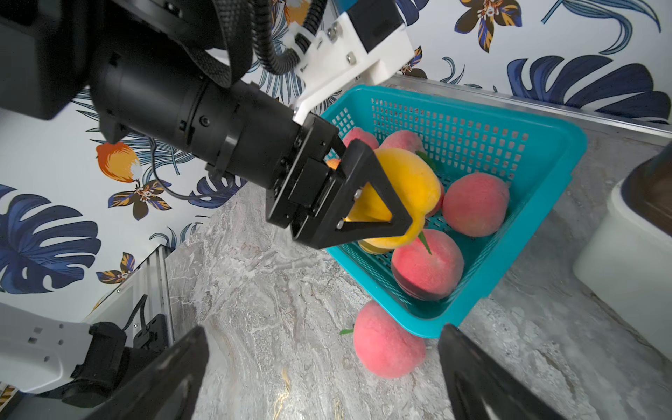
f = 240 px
Q: distance between the yellow peach seen at [410, 175] and the spot at pixel [425, 38]?
=> I get 470 millimeters.
How far away does the yellow peach seen at [410, 175] sit from the point where this was shot?
=> Estimated at 192 millimeters.
Tell me the distance from the camera to the spot at pixel [425, 38].
=> The camera is 509 millimeters from the spot at pixel [425, 38].
Along the viewing direction, how far away is the spot at pixel [240, 348]?
=> 379 millimeters, roughly.
Which is farther out, the spot at pixel [532, 38] or the spot at pixel [107, 282]?
=> The spot at pixel [107, 282] is the more distant one.
Distance of the spot at pixel [189, 178] relative to the spot at pixel [385, 51]?
=> ~584 millimeters
Range to the spot at pixel [385, 51]?
=> The spot at pixel [385, 51] sits about 154 millimeters away.
